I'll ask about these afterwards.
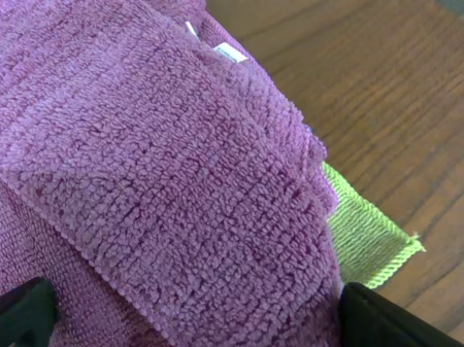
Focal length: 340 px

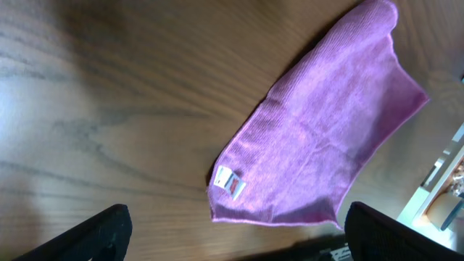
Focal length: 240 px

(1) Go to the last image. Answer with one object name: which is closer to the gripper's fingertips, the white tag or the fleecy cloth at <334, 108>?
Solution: the white tag
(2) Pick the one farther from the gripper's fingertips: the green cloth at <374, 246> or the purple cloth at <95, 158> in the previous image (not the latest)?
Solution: the green cloth
